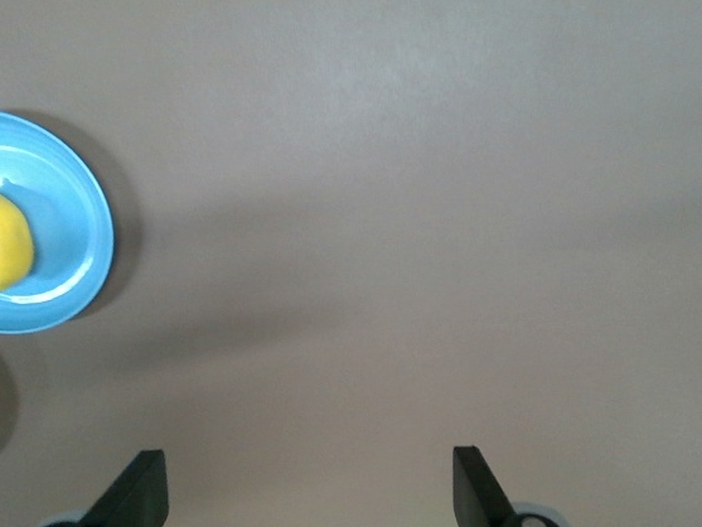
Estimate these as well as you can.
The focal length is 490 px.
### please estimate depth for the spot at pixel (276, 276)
I'd say 48.0 centimeters.

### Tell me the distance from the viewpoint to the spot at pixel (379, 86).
Around 44.5 centimeters.

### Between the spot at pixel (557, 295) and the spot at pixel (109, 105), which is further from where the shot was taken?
Looks like the spot at pixel (557, 295).

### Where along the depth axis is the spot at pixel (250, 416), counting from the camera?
Roughly 51.5 centimeters.

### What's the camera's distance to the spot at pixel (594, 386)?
Roughly 54.8 centimeters.

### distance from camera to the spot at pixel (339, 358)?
Estimated at 50.8 centimeters.

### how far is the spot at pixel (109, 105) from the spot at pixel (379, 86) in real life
Around 24.1 centimeters.

